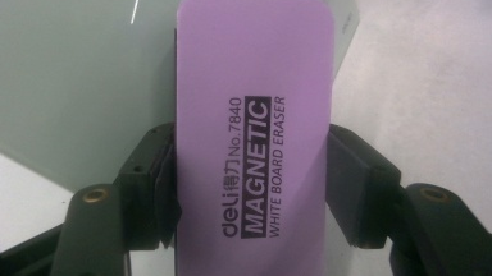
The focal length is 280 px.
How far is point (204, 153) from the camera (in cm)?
7.6
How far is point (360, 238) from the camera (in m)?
0.069
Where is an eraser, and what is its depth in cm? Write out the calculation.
Pixel: (255, 37)
Endpoints: (176, 135), (325, 136)
Size in the image = sqrt((325 - 176)**2 + (136 - 135)**2) = 149 px
Actual size ~ 4.3 cm
Depth = focal length * actual size / size in the image = 280 * 4.3 / 149 = 8.1 cm
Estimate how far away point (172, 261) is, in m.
0.151
